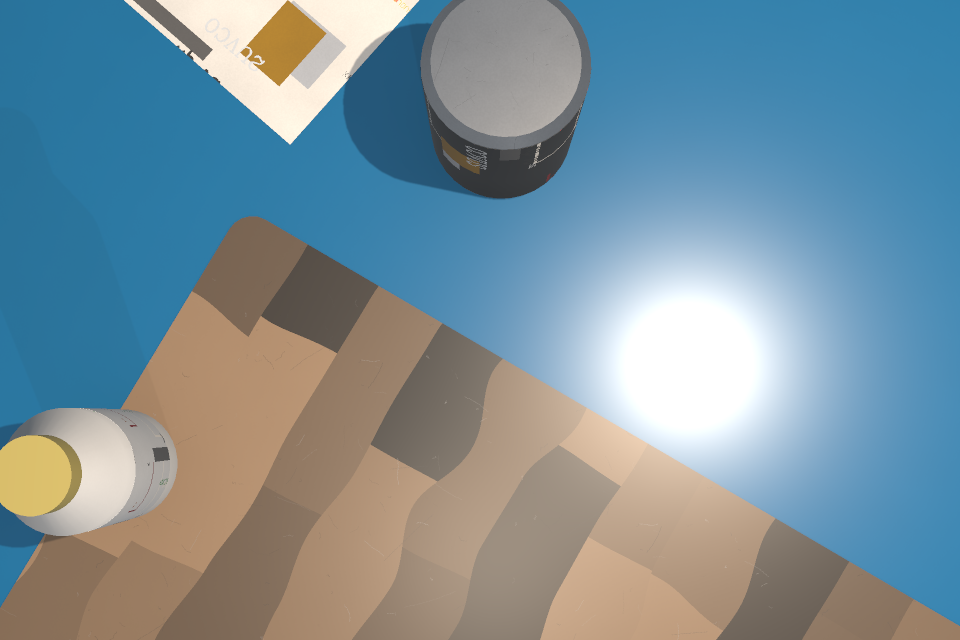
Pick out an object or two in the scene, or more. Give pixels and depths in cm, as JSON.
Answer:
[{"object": "bottle", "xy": [86, 469], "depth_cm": 51.2}]

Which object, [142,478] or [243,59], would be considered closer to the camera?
[142,478]

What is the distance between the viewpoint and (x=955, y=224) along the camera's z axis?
62.8 cm

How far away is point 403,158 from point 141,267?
0.134 m

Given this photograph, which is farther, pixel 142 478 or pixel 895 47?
pixel 895 47

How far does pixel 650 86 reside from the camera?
63.3cm

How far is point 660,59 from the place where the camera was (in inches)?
24.95

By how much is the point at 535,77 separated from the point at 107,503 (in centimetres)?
23.7

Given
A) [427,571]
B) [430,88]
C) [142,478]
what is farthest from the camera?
[427,571]

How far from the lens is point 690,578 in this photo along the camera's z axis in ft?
2.017

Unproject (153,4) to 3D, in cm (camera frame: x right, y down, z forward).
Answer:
(-15.6, -15.1, 63.6)

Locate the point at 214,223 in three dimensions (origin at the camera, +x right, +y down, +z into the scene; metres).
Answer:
(-0.125, -0.046, 0.628)

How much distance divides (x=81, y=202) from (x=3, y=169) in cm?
4.1

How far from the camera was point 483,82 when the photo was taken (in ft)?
1.670

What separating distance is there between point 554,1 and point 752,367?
0.679 ft

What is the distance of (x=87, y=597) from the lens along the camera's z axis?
2.017ft

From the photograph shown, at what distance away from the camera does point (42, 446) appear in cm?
49.4

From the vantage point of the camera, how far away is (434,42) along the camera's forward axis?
510 millimetres
